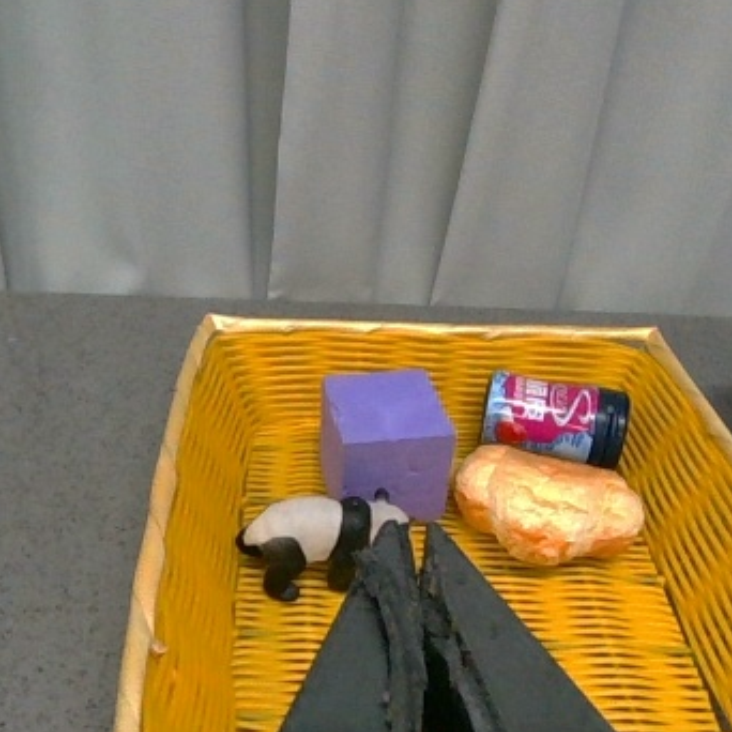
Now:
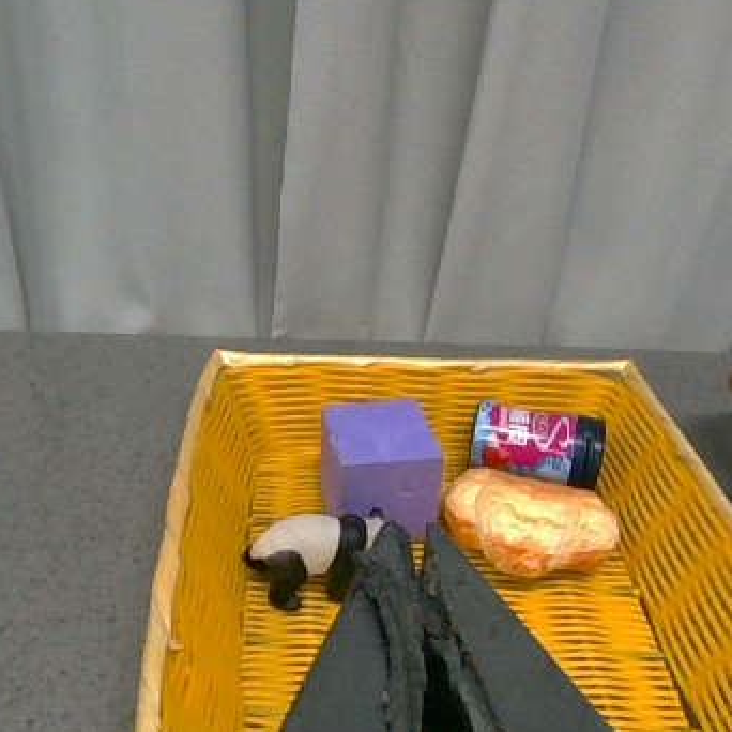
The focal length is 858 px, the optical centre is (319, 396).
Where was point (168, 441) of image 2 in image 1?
[156, 412]
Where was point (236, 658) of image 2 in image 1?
[228, 655]
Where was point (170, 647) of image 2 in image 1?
[152, 650]
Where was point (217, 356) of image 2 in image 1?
[209, 321]
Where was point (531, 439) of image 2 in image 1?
[549, 414]
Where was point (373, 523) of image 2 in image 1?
[378, 507]
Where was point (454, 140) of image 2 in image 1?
[467, 86]
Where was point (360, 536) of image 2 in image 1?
[364, 522]
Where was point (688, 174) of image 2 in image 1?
[719, 125]
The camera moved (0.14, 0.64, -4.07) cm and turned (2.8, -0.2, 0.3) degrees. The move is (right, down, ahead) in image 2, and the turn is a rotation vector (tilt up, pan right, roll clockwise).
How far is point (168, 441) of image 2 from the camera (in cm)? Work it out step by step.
Match in image 1: (156, 412)
Lens distortion: small
Without the rotation = (156, 412) rotated by (-2.8, 0.2, -0.3) degrees = (159, 455)
Parallax in y = 455 − 441 = 14 px
Pixels from centre = 455 − 396 = 59 px
Depth = (focal length × move down − pixels from centre × move ahead) ÷ parallax = (858 × 0.64 − 59 × (-4.07)) ÷ 14 = (549.12 − (-240.13)) ÷ 14 = 789.25 ÷ 14 = 56.4 cm
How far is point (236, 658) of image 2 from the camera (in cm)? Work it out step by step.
Match in image 1: (228, 655)
Lens distortion: small
Without the rotation = (228, 655) rotated by (-2.8, 0.2, -0.3) degrees = (231, 702)
Parallax in y = 702 − 658 = 44 px
Pixels from centre = 702 − 396 = 306 px
Depth = (focal length × move down − pixels from centre × move ahead) ÷ parallax = (858 × 0.64 − 306 × (-4.07)) ÷ 44 = (549.12 − (-1245.42)) ÷ 44 = 1794.54 ÷ 44 = 40.8 cm
